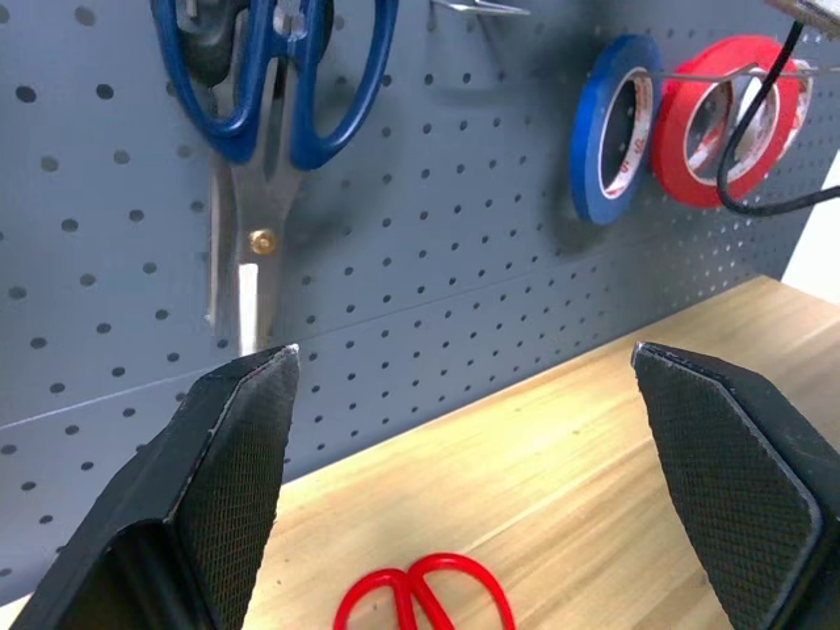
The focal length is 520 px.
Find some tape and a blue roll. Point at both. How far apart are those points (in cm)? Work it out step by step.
Tape: at (677, 169), depth ~ 37.7 cm
Blue roll: at (631, 55), depth ~ 31.3 cm
Difference across the image ~ 7.9 cm
Depth difference = 37.7 - 31.3 = 6.4 cm
Straight-line distance = sqrt(difference across the image**2 + depth difference**2) = sqrt(7.9**2 + 6.4**2) = 10.2 cm
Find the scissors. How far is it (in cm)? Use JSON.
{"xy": [407, 583], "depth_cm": 27.4}
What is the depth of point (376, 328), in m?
0.341
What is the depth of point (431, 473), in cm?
34.1
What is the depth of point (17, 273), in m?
0.211
